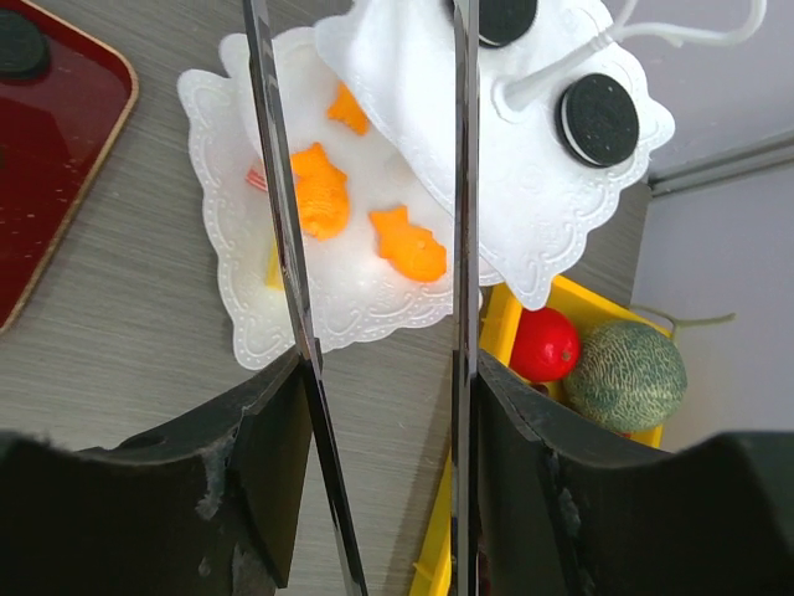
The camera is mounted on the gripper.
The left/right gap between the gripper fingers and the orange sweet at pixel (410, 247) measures 0.9 cm right.
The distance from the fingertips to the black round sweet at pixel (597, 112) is 16.9 cm.
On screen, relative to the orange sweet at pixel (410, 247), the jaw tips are lower.
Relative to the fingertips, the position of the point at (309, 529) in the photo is lower.
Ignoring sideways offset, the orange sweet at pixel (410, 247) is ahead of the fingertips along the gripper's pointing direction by 15.3 cm.
